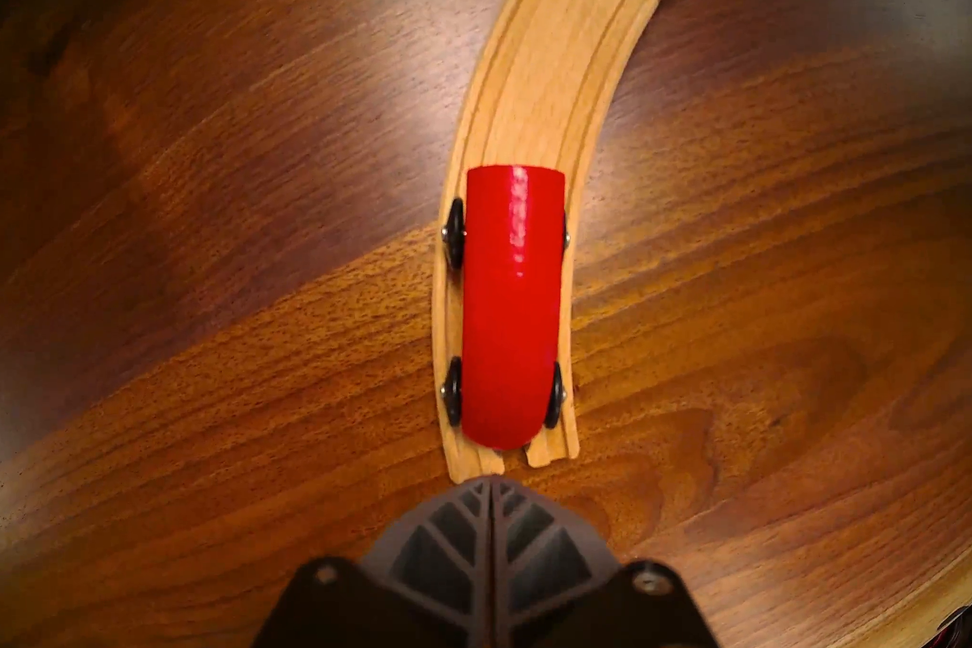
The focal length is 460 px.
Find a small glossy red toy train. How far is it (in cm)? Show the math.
Position in the image: (506, 244)
Edge pixels: (504, 450), (505, 165)
Size in pixels = √((505 − 504)² + (450 − 165)²) = 285 px
Real size ≈ 7.3 cm
Distance from the camera = focal length × real size / size in pixels = 460 × 7.3 / 285 = 11.8 cm
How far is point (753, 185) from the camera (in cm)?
14.3
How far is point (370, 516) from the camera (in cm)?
15.0
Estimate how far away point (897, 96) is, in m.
0.141
